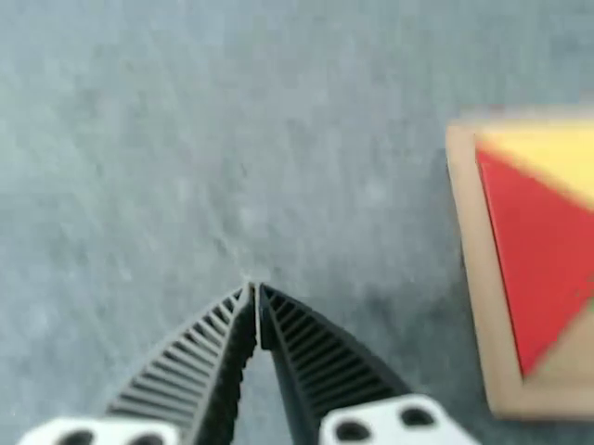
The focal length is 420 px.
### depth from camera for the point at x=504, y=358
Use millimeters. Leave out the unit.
139

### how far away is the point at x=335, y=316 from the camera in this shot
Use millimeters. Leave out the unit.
166

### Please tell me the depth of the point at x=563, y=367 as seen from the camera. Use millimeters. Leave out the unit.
136

